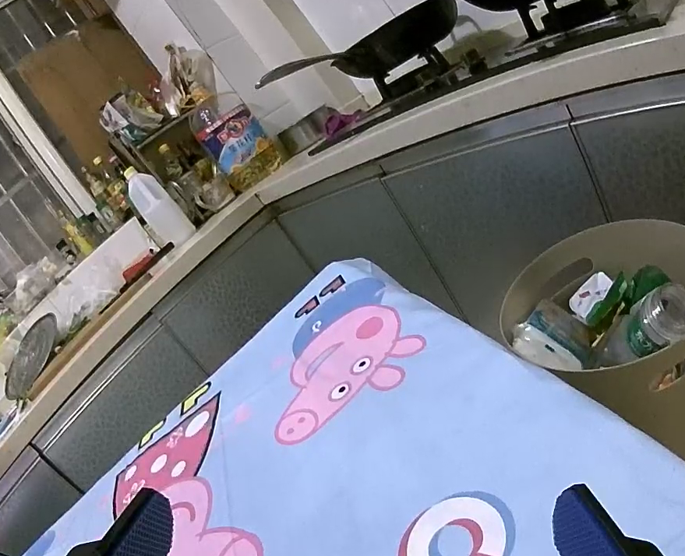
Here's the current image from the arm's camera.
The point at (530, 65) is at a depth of 0.564 m.
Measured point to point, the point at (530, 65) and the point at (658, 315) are 0.424 m apart.
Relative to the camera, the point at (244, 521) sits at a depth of 0.355 m.
